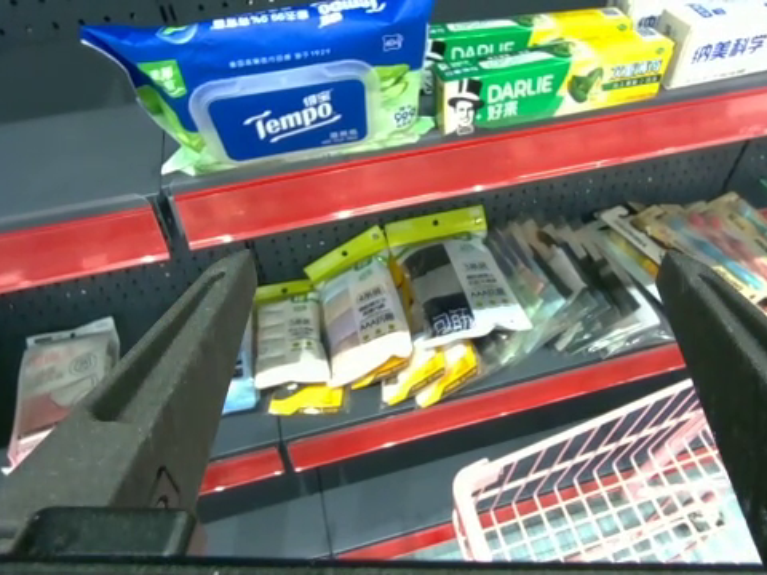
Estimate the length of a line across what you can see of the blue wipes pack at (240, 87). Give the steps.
True span ≈ 16.2 cm
Endpoints: (140, 98), (421, 68)
Span in the image = √((421 − 140)² + (98 − 68)²) = 283 px
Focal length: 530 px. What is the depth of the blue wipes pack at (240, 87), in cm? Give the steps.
Distance from the camera = focal length × true span / span in the image = 530 × 16.2 / 283 = 30.3 cm
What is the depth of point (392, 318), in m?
0.673
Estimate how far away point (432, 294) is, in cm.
67.5
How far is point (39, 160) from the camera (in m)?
0.384
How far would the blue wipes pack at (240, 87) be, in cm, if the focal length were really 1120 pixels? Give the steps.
Distance from the camera = focal length × true span / span in the image = 1120 × 16.2 / 283 = 64.1 cm
